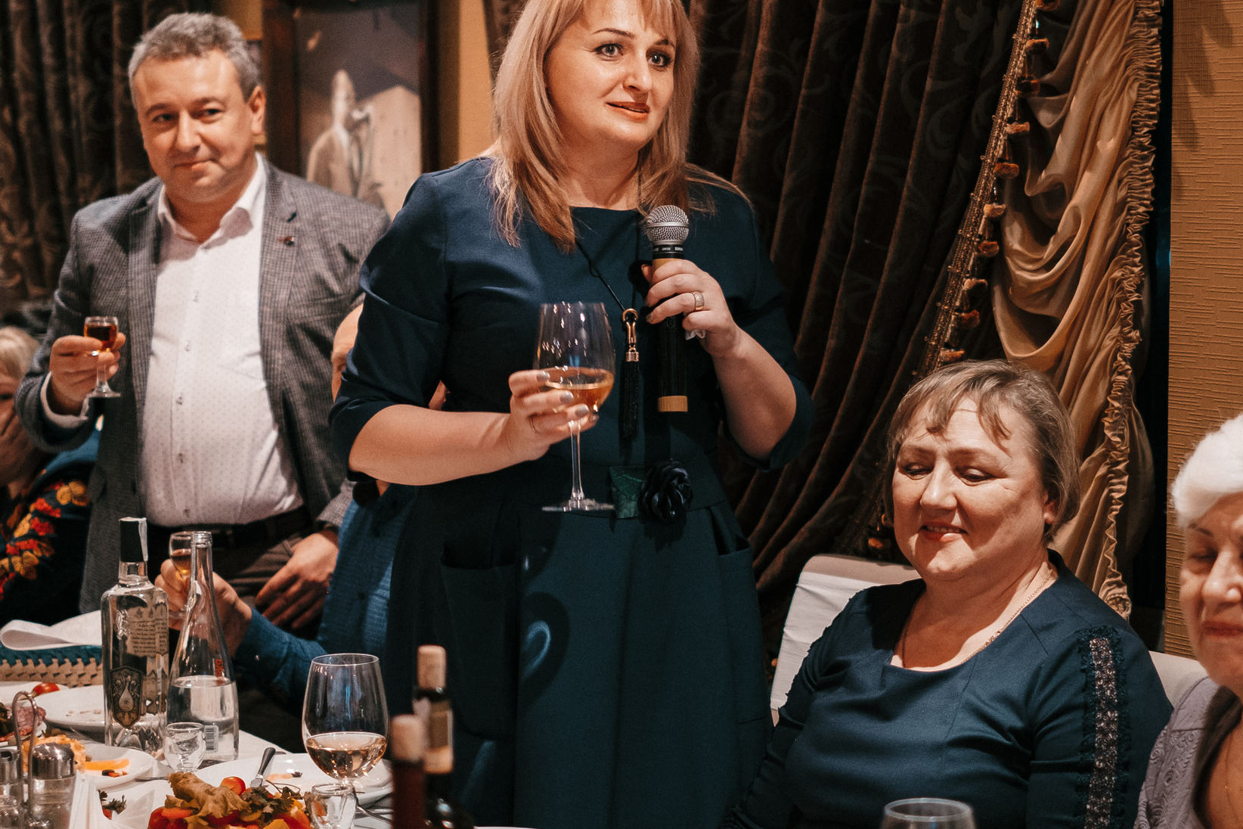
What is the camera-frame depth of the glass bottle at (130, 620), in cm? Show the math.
Opposite edges: (132, 516), (139, 747)
Physical size across the line of sight ≈ 28.5 cm
Size in pixels = √((139 - 132)² + (747 - 516)²) = 231 px
Focal length ≈ 2840 px
Distance = focal length × physical size / size in pixels = 2840 × 28.5 / 231 = 350.4 cm
